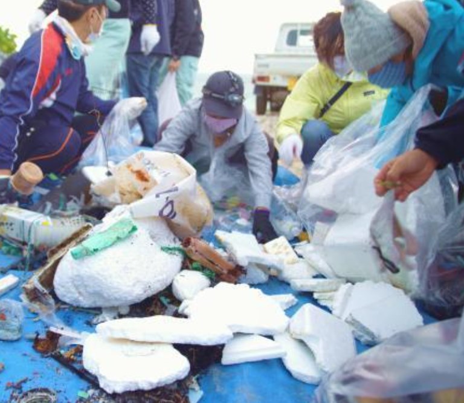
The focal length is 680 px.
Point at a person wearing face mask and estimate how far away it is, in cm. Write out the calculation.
Pixel: (226, 140)
Opposite edges: (197, 98), (275, 237)
Size in the image = √((275 - 197)² + (237 - 98)²) = 159 px
Real size ≈ 69.9 cm
Distance = focal length · real size / size in the image = 680 · 69.9 / 159 = 298.9 cm
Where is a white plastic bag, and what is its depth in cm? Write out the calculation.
Pixel: (168, 98)
Opposite edges: (165, 121), (170, 71)
Size in the image = √((170 - 165)² + (121 - 71)²) = 50 px
Real size ≈ 31.2 cm
Distance = focal length · real size / size in the image = 680 · 31.2 / 50 = 424.3 cm
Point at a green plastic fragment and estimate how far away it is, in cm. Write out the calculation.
Pixel: (104, 238)
Opposite edges: (72, 255), (134, 223)
Size in the image = √((134 - 72)² + (255 - 223)²) = 70 px
Real size ≈ 23.1 cm
Distance = focal length · real size / size in the image = 680 · 23.1 / 70 = 224.4 cm
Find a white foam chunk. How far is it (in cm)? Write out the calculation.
Pixel: (167, 330)
Opposite edges: (97, 327), (232, 335)
Size in the image = √((232 - 97)² + (335 - 327)²) = 135 px
Real size ≈ 40.4 cm
Distance = focal length · real size / size in the image = 680 · 40.4 / 135 = 203.5 cm
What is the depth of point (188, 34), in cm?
422.0
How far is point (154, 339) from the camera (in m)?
2.018
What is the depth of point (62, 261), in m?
2.244
